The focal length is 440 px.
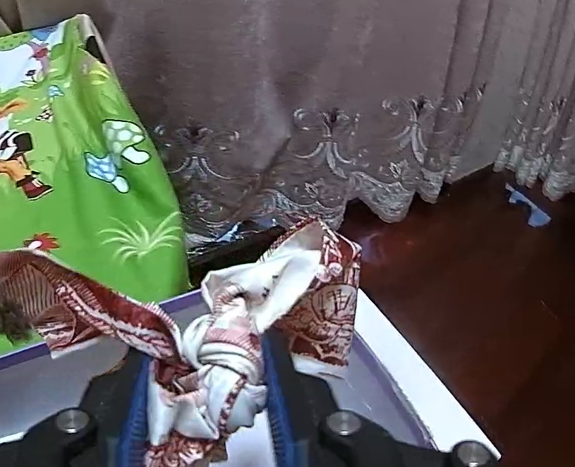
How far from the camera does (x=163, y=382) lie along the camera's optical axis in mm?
101

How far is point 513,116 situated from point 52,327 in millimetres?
1577

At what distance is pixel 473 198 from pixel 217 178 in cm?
103.2

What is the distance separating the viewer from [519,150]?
1.41m

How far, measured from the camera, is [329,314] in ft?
0.44

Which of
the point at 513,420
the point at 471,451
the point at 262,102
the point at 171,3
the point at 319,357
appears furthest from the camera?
the point at 513,420

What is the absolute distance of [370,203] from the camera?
1153 mm

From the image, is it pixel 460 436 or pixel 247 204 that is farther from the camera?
pixel 247 204

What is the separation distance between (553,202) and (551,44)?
2.021ft

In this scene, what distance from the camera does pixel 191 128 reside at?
0.76m

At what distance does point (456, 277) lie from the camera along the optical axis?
47.32 inches

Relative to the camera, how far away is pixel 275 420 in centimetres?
8.8

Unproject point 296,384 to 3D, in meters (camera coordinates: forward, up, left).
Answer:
(0.094, -0.034, -0.003)

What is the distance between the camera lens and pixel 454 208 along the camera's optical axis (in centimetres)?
142.1

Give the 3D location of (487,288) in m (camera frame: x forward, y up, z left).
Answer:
(1.189, -0.160, -0.600)

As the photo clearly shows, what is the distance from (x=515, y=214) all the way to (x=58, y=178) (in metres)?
1.53

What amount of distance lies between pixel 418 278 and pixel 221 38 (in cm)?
82.9

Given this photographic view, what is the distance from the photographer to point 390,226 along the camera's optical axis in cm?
129.9

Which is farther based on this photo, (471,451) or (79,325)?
(79,325)

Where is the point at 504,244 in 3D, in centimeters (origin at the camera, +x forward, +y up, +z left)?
(134.1, -3.9, -73.7)

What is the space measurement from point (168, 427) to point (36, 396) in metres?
0.24

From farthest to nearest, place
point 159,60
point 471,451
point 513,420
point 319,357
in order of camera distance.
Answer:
point 513,420 > point 159,60 > point 319,357 > point 471,451

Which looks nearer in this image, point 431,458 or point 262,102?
point 431,458
